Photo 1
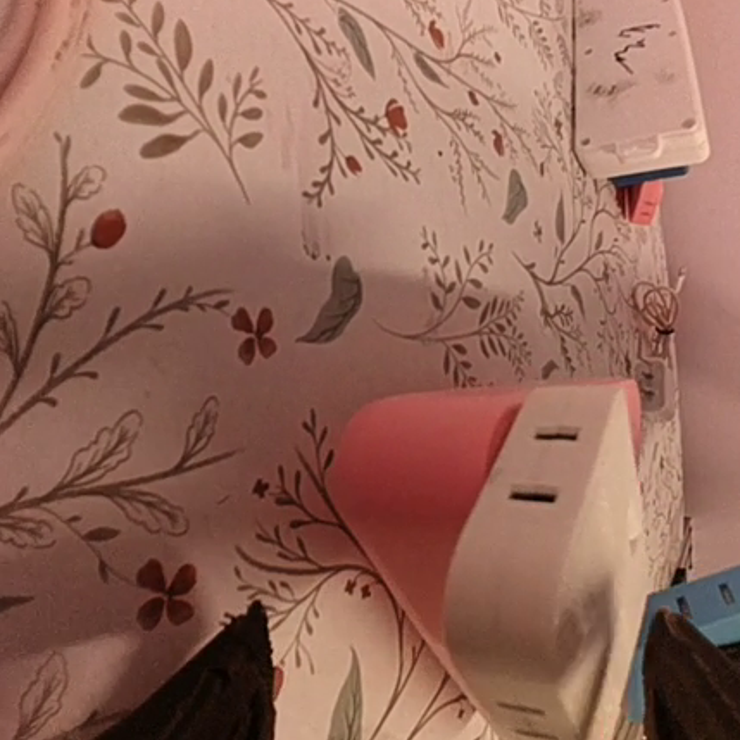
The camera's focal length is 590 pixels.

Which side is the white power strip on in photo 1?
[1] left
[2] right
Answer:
[2] right
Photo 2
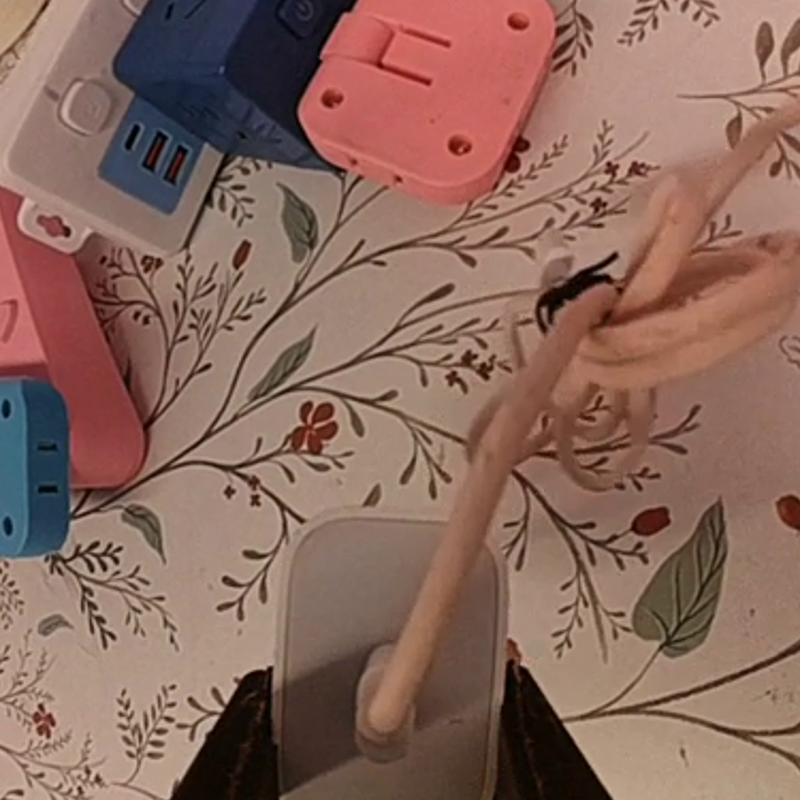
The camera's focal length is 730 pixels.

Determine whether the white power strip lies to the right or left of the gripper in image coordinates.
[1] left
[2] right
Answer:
[1] left
